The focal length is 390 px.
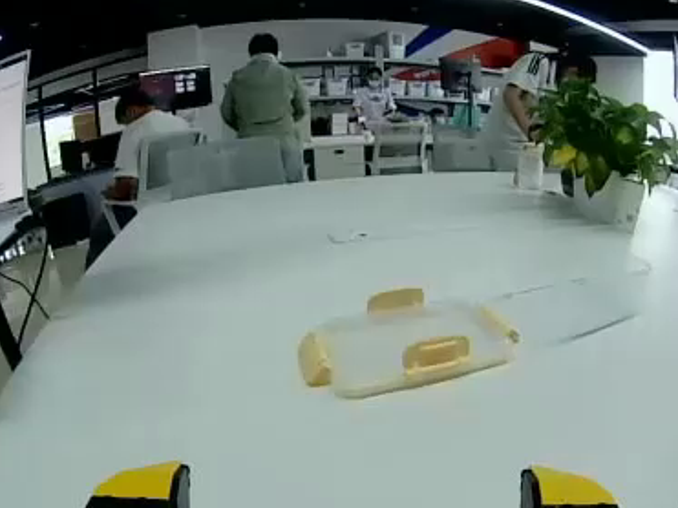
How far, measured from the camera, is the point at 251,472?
0.732 ft

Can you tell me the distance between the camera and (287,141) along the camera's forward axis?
8.446 feet

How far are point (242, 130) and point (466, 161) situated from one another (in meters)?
1.73

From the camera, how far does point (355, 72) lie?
5.49 meters

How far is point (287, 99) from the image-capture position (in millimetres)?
2488

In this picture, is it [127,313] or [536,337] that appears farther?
[127,313]

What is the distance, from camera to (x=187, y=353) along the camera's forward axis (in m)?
0.36

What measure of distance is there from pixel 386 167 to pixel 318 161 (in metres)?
0.58

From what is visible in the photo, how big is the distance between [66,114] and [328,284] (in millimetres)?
6338

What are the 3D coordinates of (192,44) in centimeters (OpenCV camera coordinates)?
(-226.3, -327.3, 505.0)

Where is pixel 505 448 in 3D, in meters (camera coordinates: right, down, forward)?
(0.115, 0.133, 0.225)

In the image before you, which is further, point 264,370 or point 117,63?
point 117,63

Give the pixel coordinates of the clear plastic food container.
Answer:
(406,346)

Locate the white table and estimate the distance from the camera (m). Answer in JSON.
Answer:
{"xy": [238, 444], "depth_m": 0.247}

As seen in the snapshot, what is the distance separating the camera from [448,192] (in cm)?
99.8

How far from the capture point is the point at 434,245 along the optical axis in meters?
0.61

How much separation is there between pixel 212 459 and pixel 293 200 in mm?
804

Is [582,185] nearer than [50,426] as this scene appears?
No

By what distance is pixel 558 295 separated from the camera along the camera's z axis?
1.411ft
